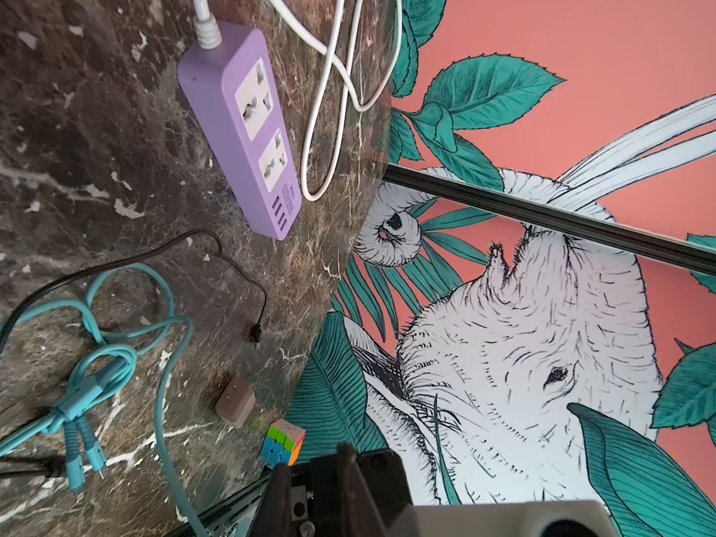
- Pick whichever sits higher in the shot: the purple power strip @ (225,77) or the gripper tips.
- the purple power strip @ (225,77)
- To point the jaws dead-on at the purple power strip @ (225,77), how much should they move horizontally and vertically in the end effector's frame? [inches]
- 1.9 inches left, 4.0 inches up
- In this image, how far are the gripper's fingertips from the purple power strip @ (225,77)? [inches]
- 7.4 inches
